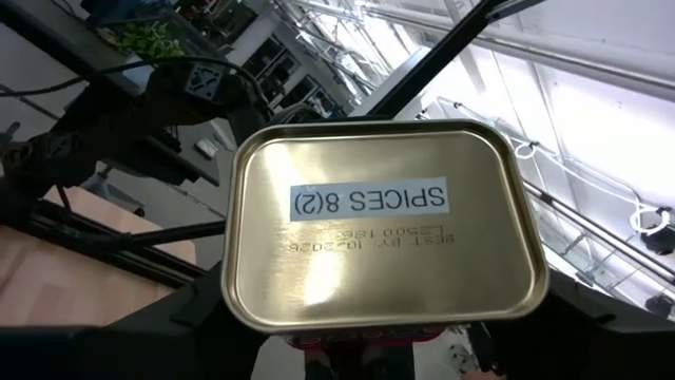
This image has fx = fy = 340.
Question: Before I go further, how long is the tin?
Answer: 6.2 cm

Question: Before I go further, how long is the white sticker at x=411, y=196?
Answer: 3.3 cm

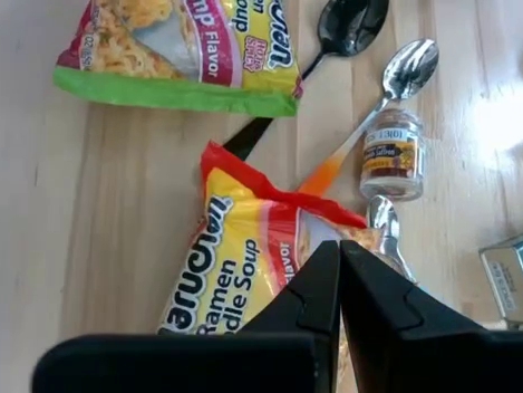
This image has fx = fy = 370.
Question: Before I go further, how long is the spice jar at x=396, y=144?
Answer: 6.1 cm

